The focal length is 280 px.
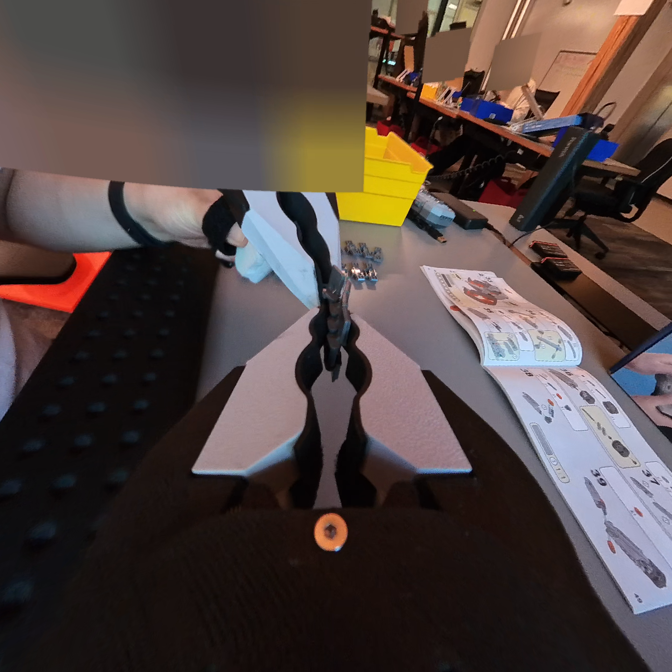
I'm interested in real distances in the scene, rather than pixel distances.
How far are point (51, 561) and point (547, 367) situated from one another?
1.329 feet

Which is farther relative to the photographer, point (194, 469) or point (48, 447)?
point (48, 447)

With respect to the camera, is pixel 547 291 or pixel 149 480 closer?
pixel 149 480

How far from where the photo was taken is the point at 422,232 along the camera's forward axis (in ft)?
1.662

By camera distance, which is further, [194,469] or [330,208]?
[330,208]

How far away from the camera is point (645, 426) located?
0.278 metres

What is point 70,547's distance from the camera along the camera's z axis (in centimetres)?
12.9

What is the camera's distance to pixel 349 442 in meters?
0.209

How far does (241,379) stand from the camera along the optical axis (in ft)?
0.295

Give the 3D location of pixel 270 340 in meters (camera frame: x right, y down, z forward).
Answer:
(-0.062, 0.004, 0.265)

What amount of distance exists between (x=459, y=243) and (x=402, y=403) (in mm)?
503

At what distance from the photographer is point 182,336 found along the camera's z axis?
0.225 meters

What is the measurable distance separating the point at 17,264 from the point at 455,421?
0.567m

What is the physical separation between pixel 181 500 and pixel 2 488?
0.160 meters

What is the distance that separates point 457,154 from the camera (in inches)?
121.47

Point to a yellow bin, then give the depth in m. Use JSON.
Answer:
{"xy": [389, 178], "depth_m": 0.428}

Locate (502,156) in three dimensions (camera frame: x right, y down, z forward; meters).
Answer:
(1.213, -1.305, 2.055)

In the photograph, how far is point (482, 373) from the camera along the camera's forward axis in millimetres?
287
